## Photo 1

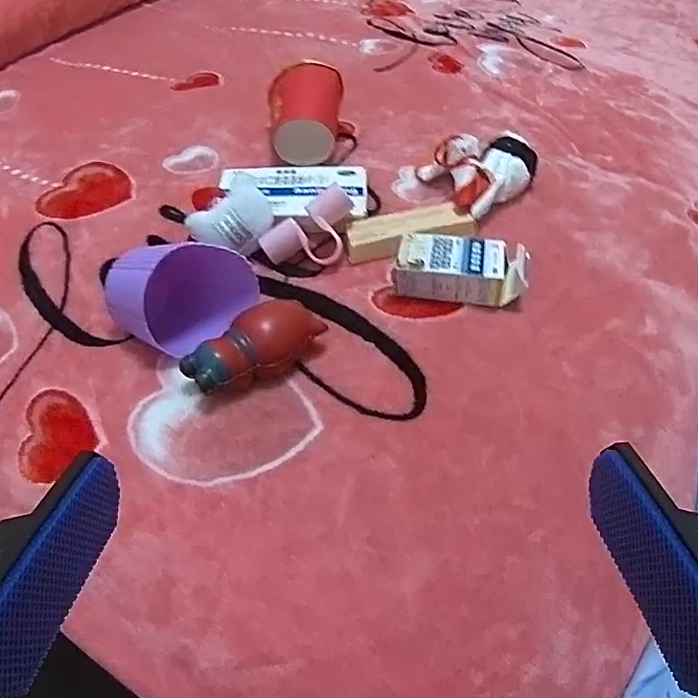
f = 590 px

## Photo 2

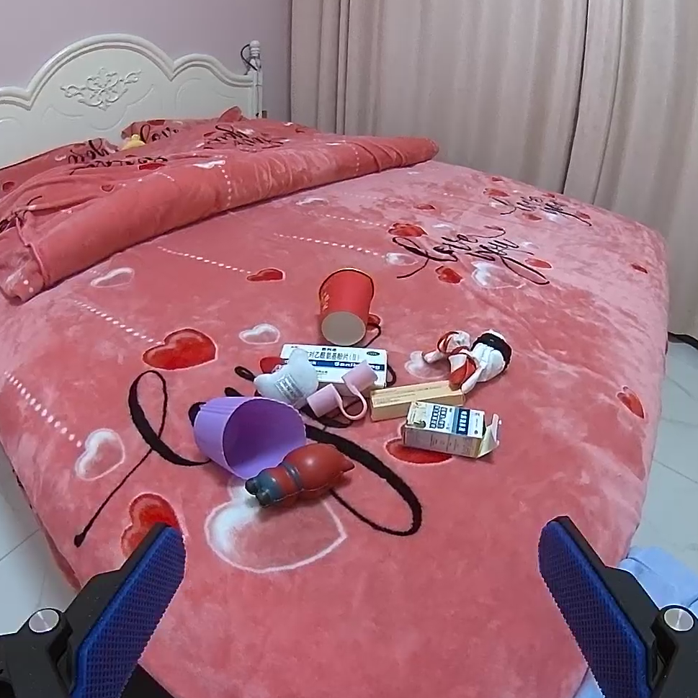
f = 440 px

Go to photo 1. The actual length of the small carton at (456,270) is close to 8.2 cm.
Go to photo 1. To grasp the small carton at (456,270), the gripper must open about 4.4 cm.
